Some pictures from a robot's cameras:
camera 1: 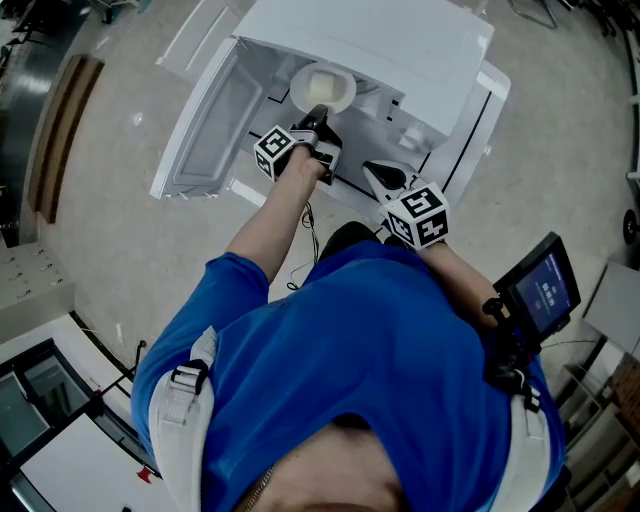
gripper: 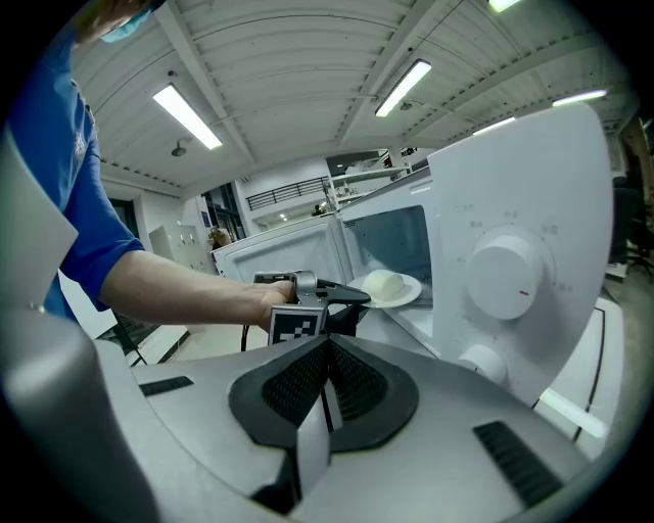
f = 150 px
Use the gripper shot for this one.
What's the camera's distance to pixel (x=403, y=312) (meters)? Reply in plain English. The estimated depth of pixel (x=403, y=312) from the camera is 0.254 m.
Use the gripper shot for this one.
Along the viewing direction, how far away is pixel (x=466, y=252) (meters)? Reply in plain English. The distance between the camera and pixel (x=466, y=252) comes out to 0.079 m.
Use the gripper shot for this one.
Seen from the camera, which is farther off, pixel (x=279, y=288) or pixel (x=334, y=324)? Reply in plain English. In terms of distance to the camera, between pixel (x=279, y=288) and pixel (x=334, y=324) the larger belongs to pixel (x=334, y=324).
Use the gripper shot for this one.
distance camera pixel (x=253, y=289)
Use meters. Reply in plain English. Seen from the camera, pixel (x=253, y=289) lies at a depth of 0.179 m.
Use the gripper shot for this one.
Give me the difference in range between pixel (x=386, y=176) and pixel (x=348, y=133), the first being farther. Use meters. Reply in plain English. The depth of pixel (x=386, y=176) exceeds that of pixel (x=348, y=133) by 0.717 m.
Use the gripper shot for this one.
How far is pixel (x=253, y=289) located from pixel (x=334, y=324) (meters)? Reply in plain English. The distance from pixel (x=253, y=289) to pixel (x=334, y=324) is 0.127 m.
